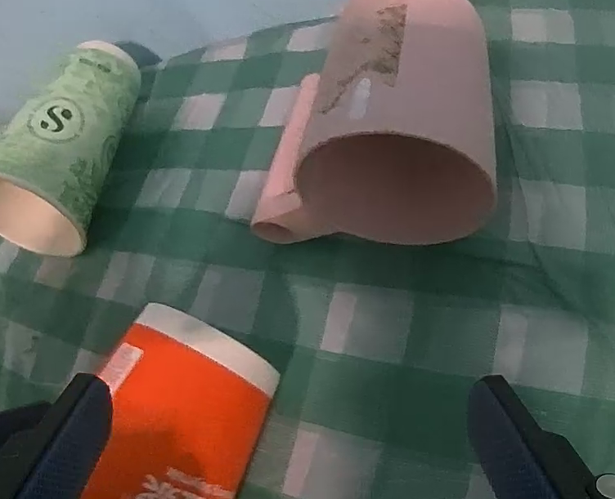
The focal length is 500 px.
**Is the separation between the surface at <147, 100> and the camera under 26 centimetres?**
No.

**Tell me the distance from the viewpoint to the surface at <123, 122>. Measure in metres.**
0.306 metres.

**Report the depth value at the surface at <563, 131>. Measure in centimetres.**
19.9 centimetres.

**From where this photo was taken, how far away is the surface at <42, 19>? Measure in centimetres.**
31.9 centimetres.

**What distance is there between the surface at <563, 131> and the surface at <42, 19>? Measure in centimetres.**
36.0 centimetres.

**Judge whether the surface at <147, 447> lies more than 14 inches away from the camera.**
No.

